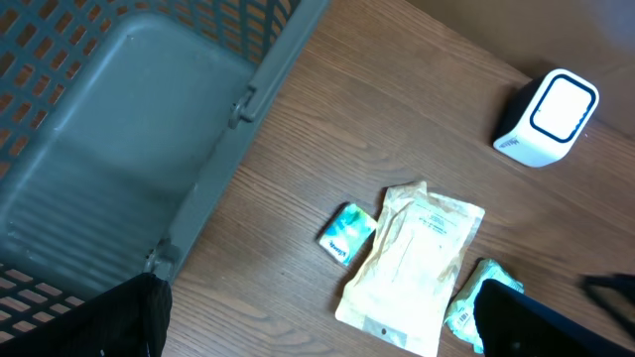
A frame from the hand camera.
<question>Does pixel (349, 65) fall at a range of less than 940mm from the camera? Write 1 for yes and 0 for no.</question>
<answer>1</answer>
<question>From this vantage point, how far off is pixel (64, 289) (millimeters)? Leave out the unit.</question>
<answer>377</answer>
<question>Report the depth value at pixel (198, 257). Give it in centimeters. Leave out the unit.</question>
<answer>43.6</answer>
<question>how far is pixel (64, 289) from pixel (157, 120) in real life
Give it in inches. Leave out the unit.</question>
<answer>9.1</answer>
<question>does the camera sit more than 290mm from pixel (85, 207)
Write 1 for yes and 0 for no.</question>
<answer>1</answer>
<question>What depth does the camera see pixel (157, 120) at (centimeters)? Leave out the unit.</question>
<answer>42.3</answer>
